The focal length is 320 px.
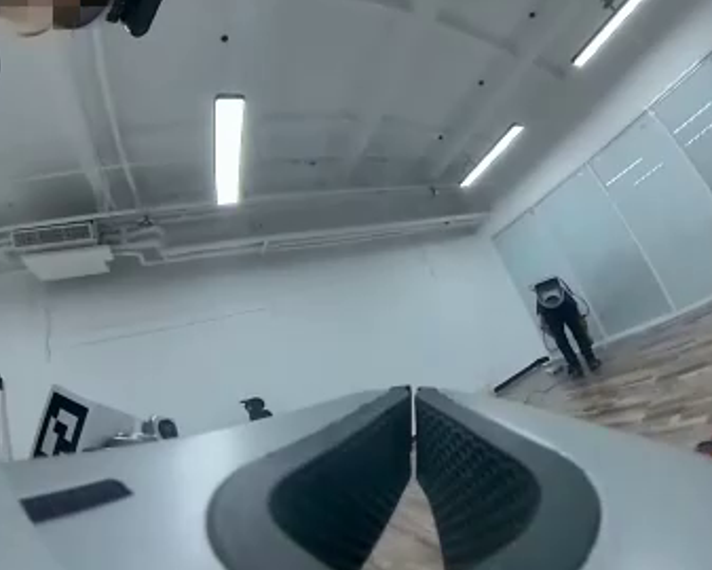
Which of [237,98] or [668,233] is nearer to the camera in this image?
[237,98]

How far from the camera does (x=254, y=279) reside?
420.3 cm

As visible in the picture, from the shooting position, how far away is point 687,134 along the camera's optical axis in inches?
88.80

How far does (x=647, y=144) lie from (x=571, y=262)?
6.749 ft

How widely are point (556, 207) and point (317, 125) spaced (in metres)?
3.721

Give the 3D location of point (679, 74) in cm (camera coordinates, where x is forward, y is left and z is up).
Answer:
(208.3, -376.0, 240.5)

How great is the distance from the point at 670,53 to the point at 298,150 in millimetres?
4983

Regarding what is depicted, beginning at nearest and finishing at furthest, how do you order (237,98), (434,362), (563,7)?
(237,98), (563,7), (434,362)

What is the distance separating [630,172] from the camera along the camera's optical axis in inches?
120.20

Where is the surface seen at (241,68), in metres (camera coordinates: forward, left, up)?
(2.562, 1.140, 1.972)

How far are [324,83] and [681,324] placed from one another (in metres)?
4.957

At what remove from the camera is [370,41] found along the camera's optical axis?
8.838ft

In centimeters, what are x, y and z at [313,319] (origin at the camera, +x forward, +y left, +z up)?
(425.6, 55.7, -46.0)

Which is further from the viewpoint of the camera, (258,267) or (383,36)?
(258,267)

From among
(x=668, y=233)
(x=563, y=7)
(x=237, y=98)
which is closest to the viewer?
(x=237, y=98)

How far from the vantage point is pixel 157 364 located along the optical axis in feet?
11.439

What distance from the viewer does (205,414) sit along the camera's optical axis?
136.58 inches

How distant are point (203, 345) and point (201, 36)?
3197 mm

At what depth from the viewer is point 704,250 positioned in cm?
243.3

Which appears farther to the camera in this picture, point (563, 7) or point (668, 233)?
point (668, 233)

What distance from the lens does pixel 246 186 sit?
431.7cm

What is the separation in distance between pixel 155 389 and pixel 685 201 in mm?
6566

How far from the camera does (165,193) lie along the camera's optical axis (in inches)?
148.47
